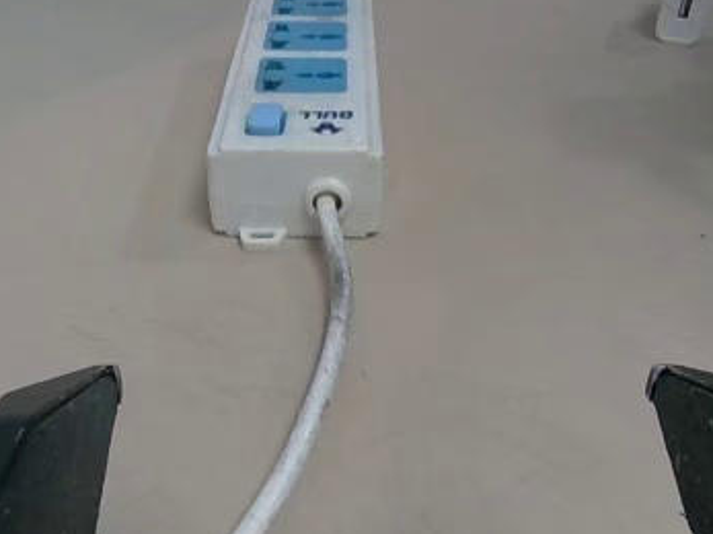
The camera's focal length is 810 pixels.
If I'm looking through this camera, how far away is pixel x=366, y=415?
Its depth is about 20.6 centimeters.
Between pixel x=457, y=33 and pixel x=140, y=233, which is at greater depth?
Pixel x=457, y=33 sits farther back.
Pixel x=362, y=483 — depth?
18.8 centimeters or so.
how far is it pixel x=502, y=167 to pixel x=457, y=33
I'd say 13.6 centimeters.
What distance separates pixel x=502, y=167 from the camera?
I'd estimate 31.6 centimeters.
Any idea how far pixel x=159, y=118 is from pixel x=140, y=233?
That's roughly 8.8 centimeters.
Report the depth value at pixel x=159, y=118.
About 34.4 centimeters from the camera.
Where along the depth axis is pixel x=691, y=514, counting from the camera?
It's about 9.4 centimeters away.
